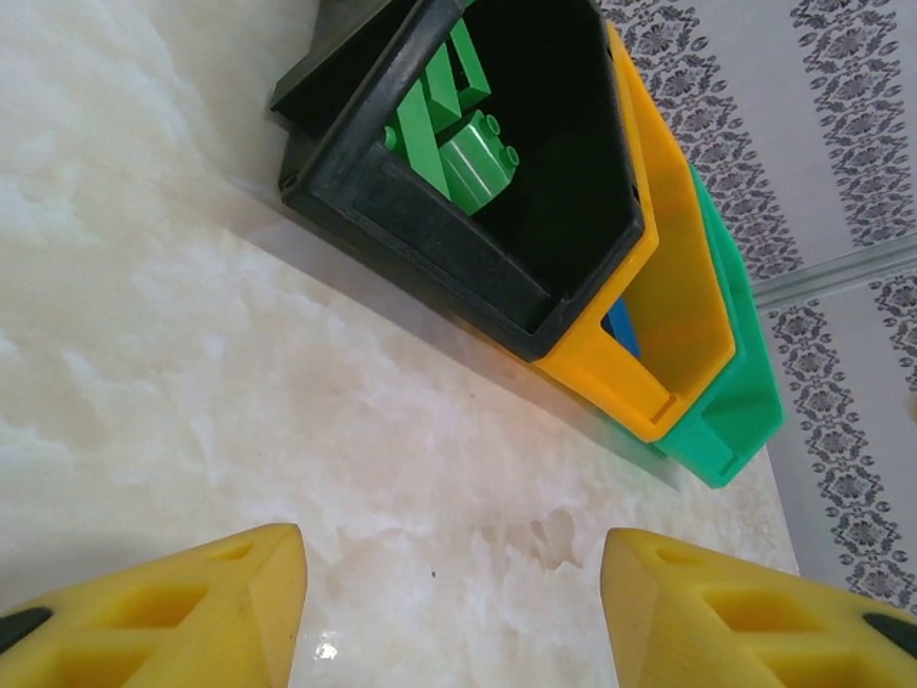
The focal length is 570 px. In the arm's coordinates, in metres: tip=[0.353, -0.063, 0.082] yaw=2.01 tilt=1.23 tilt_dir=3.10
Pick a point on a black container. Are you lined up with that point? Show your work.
Black container: pixel (520, 265)
Where the gripper would land, going straight down: (220, 587)
Gap right in the picture ≈ 0.061 m
Gap up in the picture ≈ 0.109 m
Picture right, in the arm's axes = (cos(yaw), sin(yaw)) = (cos(2.01), sin(2.01)) = (-0.425, 0.905)
Picture up, in the arm's axes = (-sin(yaw), cos(yaw)) = (-0.905, -0.425)
Move = gap right × picture right + gap up × picture up = 0.061 × (-0.425, 0.905) + 0.109 × (-0.905, -0.425) = (-0.125, 0.009) m
New position = tip + move = (0.353, -0.063) + (-0.125, 0.009) = (0.228, -0.054) m
Distance to move = √((-0.125)² + 0.009²) = 0.125 m
Lined up (within 0.02 m)? 0.125 ≥ 0.02, so no
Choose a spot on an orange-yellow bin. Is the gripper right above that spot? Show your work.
Orange-yellow bin: pixel (669, 287)
Where the gripper would land, going straight down: (220, 587)
Gap right in the picture ≈ 0.207 m
Gap up in the picture ≈ 0.179 m
Picture right, in the arm's axes = (cos(yaw), sin(yaw)) = (cos(2.01), sin(2.01)) = (-0.425, 0.905)
Picture up, in the arm's axes = (-sin(yaw), cos(yaw)) = (-0.905, -0.425)
Move = gap right × picture right + gap up × picture up = 0.207 × (-0.425, 0.905) + 0.179 × (-0.905, -0.425) = (-0.250, 0.111) m
New position = tip + move = (0.353, -0.063) + (-0.250, 0.111) = (0.103, 0.048) m
Distance to move = √((-0.250)² + 0.111²) = 0.274 m
Lined up (within 0.02 m)? 0.274 ≥ 0.02, so no
